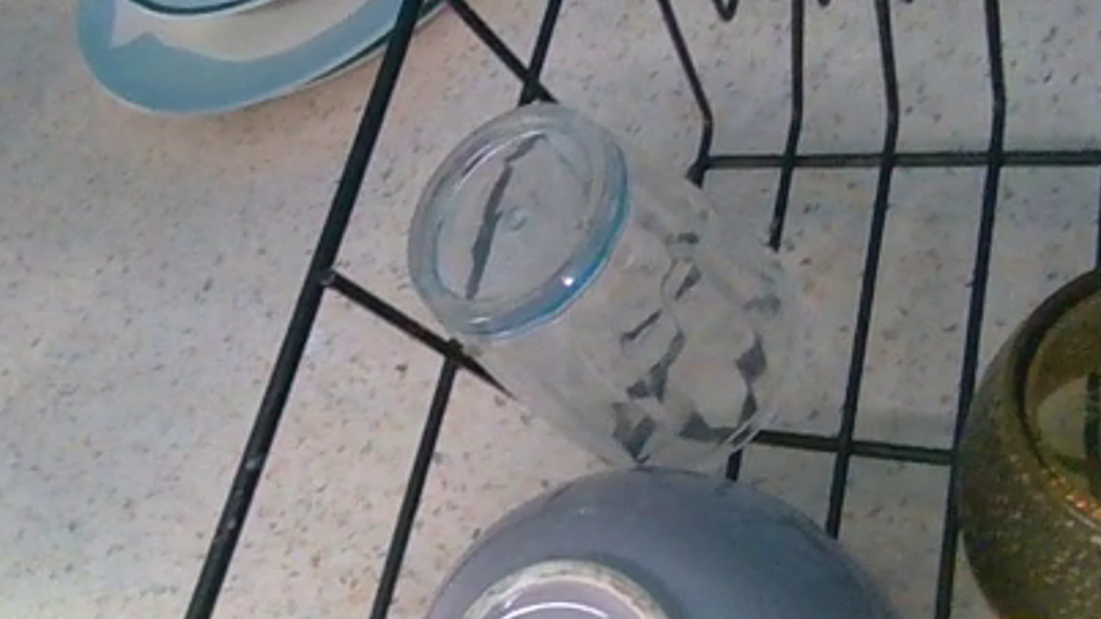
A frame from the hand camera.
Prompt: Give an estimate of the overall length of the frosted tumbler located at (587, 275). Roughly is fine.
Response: Around 102 millimeters

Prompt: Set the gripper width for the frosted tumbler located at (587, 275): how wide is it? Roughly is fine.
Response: Around 63 millimeters

